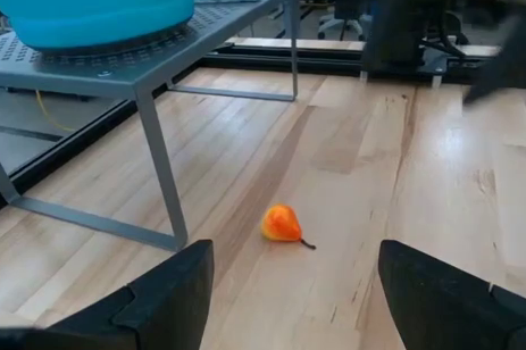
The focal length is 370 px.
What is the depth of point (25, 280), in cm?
31.2
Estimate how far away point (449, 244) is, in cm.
30.4
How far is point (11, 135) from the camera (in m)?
2.438
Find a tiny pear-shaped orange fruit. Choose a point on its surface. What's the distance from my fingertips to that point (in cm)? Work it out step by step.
Where the fingertips would meet: at (299, 260), depth ≈ 11.0 cm
Tiny pear-shaped orange fruit: at (281, 230), depth ≈ 31.1 cm
Forward = object depth − fingertip depth = 31.1 − 11.0 = 20.1 cm
Right of the fingertips ≈ 0.3 cm
Down from the fingertips ≈ 1.0 cm
Distance = √(forward² + right² + down²) = √(20.1² + 0.3² + 1.0²) = 20.1 cm
